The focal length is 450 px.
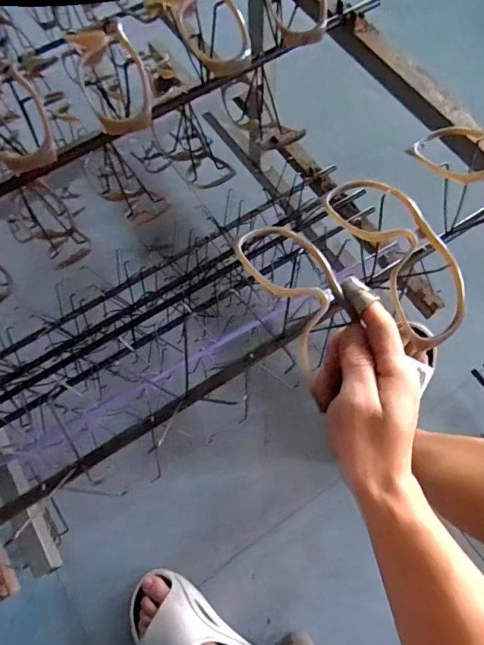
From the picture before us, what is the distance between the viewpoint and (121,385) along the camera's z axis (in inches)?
26.38

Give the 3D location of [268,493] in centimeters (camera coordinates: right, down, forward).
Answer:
(4.5, 28.7, 74.9)

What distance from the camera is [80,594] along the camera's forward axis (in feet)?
2.175

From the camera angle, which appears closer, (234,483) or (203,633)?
(203,633)

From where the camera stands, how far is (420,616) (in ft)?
0.932

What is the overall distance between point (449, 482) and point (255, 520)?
14.63 inches

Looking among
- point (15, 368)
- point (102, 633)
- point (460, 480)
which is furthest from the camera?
point (102, 633)

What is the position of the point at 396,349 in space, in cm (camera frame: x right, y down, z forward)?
(9.8, 1.7, 28.5)

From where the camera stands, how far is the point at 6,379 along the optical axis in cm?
59.2

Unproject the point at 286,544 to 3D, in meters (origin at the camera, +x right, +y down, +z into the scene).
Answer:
(0.072, 0.359, 0.724)

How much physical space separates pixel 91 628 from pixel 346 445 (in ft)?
1.970

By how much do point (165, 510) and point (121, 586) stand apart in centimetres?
12.4

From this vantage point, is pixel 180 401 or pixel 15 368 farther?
pixel 15 368

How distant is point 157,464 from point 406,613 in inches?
20.80

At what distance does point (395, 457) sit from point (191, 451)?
1.769ft

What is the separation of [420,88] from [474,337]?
20.05 inches

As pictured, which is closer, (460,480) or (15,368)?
(460,480)

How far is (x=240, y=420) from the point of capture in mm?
772

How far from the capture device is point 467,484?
0.446m

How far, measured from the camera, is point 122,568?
2.291 ft

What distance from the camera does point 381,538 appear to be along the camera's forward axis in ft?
0.963

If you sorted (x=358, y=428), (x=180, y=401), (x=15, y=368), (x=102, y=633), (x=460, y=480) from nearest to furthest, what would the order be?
(x=358, y=428) < (x=180, y=401) < (x=460, y=480) < (x=15, y=368) < (x=102, y=633)

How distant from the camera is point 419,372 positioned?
2.246 ft
